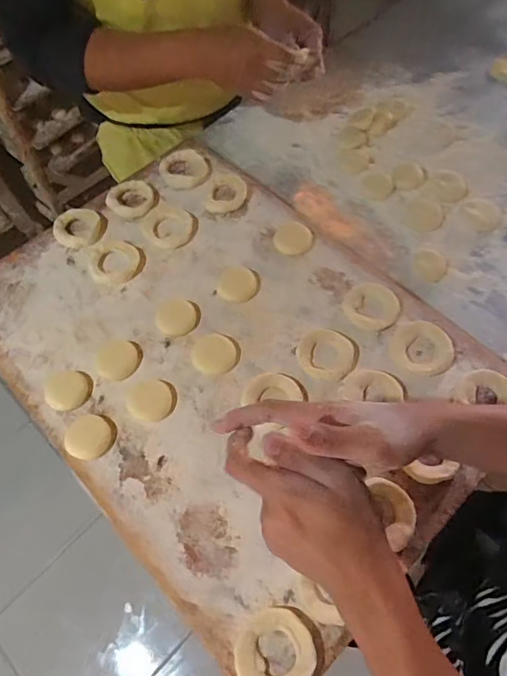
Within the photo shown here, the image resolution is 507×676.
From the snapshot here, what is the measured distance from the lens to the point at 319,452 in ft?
1.09

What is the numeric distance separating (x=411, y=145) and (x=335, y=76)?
0.21m

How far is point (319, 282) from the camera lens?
623 mm

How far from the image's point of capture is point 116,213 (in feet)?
2.22

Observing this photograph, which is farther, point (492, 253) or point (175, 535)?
point (492, 253)

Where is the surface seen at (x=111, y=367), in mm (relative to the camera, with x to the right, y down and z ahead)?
(-165, 35, 564)

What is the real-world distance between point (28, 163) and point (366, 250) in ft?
4.39

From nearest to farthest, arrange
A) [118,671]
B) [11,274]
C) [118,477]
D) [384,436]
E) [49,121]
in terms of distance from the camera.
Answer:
1. [384,436]
2. [118,477]
3. [11,274]
4. [118,671]
5. [49,121]

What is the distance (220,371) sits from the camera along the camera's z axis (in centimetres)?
56.7

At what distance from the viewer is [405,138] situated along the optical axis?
76.6cm

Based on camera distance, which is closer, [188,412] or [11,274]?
[188,412]

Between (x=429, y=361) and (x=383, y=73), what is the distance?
579 millimetres

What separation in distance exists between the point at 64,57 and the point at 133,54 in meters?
0.13

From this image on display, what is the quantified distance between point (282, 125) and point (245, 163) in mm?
104

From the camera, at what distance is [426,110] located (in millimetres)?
808

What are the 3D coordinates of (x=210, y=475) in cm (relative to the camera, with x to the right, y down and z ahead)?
(-4.5, 14.4, 50.5)

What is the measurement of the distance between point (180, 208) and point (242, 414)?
0.43m

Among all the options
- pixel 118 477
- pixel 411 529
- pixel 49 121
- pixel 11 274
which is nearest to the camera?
pixel 411 529

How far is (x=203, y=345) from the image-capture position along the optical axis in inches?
22.92

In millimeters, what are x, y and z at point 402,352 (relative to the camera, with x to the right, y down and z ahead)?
(175, 17, 569)

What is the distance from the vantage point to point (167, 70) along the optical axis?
67.0 centimetres

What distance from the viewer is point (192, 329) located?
593 millimetres
